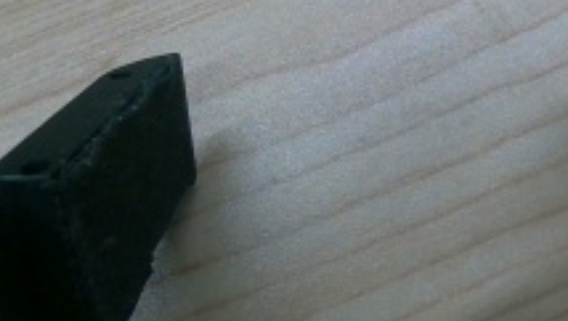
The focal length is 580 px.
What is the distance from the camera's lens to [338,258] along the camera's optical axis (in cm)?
10.2

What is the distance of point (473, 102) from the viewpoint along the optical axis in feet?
0.351

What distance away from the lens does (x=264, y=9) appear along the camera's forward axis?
119mm

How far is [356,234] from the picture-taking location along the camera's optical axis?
103 millimetres

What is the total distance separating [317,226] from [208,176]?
0.88 inches

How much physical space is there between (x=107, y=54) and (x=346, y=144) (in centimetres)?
5.1

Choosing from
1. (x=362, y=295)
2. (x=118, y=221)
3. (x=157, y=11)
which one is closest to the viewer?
(x=118, y=221)

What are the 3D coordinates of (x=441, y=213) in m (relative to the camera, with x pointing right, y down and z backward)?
(0.028, 0.010, -0.102)

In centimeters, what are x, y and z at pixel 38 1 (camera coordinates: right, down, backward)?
(-5.0, -3.3, -12.6)

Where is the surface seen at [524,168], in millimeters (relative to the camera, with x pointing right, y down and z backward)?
(45, 2, -102)

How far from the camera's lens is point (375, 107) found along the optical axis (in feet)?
0.359

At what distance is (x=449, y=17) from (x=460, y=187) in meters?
0.036

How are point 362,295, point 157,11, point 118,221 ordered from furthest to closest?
1. point 157,11
2. point 362,295
3. point 118,221

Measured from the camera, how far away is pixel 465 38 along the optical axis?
0.111m

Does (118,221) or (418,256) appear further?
(418,256)

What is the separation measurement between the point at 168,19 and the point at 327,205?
0.051 m

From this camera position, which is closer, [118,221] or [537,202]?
[118,221]

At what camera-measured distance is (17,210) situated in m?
0.069

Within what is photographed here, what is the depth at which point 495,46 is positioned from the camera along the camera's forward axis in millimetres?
110

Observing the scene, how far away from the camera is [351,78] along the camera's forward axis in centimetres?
11.2

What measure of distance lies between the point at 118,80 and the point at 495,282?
0.069 metres

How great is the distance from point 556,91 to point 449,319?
0.158 ft
